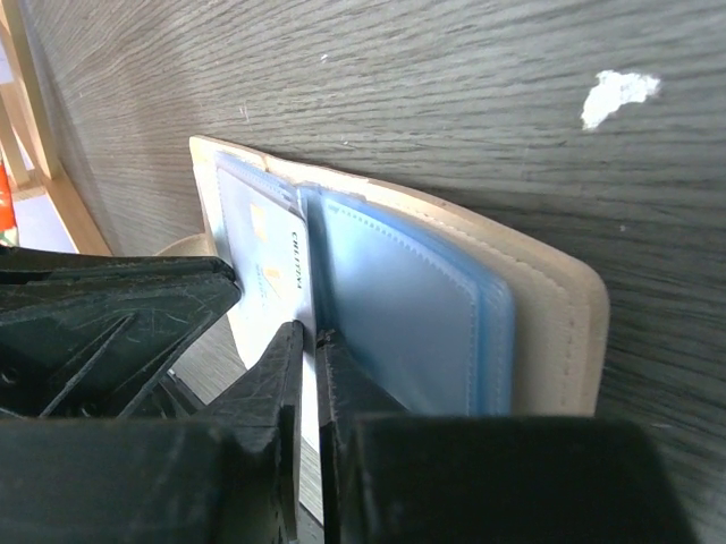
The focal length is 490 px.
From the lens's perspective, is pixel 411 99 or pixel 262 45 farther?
pixel 262 45

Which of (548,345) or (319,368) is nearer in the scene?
(548,345)

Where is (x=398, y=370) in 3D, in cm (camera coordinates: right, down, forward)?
(0.8, 2.4, 12.1)

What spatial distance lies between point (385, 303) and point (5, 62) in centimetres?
39.4

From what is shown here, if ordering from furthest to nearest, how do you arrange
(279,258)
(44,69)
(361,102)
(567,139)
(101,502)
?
(44,69), (279,258), (361,102), (567,139), (101,502)

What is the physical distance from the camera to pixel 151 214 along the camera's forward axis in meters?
0.264

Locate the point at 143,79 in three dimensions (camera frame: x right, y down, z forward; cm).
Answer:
(-9.2, -8.0, 19.7)

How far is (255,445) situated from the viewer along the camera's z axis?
4.0cm

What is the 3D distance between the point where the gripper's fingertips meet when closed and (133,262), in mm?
72

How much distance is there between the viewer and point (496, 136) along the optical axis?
0.274 ft

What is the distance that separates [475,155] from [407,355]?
49 mm

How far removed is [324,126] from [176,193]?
0.419ft

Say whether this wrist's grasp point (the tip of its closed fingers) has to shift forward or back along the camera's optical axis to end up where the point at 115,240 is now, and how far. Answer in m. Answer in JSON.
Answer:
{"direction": "forward", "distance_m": 0.227}

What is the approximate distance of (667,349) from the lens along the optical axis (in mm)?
75

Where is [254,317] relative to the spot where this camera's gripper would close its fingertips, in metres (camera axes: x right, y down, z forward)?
(-0.025, -0.003, 0.032)

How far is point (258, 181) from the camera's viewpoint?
146mm

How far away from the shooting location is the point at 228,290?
175mm

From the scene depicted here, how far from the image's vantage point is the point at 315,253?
13.2cm

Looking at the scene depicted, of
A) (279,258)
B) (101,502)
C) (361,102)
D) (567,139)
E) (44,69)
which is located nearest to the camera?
(101,502)

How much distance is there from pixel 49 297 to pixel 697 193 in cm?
16.5

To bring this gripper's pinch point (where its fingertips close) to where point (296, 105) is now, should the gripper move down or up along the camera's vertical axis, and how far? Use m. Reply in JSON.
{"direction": "up", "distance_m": 0.062}

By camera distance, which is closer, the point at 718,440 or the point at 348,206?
the point at 718,440

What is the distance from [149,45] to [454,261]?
15.5 centimetres

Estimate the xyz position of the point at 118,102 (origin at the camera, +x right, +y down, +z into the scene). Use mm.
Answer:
(-122, -85, 235)

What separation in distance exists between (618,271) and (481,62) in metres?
0.039

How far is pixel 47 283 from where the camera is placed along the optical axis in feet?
0.499

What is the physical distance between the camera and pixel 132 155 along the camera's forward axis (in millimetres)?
250
